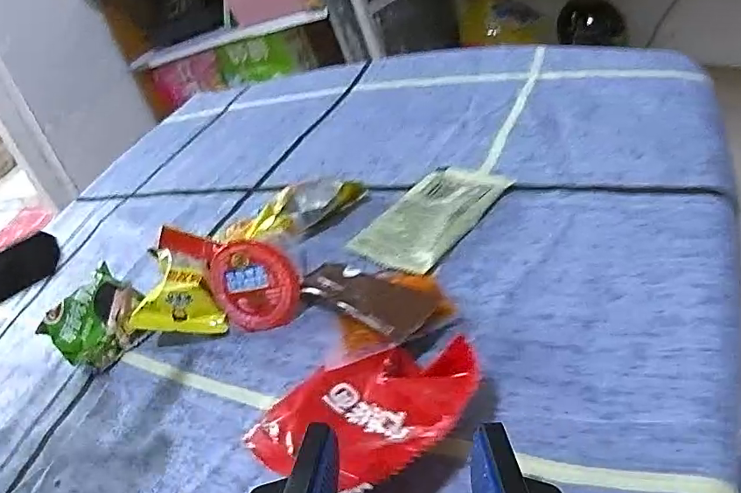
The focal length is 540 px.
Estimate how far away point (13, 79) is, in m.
0.944
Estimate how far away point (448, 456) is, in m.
0.181
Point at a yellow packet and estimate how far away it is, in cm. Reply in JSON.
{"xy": [177, 305], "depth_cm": 26.0}
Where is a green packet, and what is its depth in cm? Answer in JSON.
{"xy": [444, 206], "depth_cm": 28.2}
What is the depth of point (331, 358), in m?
0.229
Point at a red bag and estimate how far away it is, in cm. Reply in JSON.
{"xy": [391, 407], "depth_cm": 17.8}
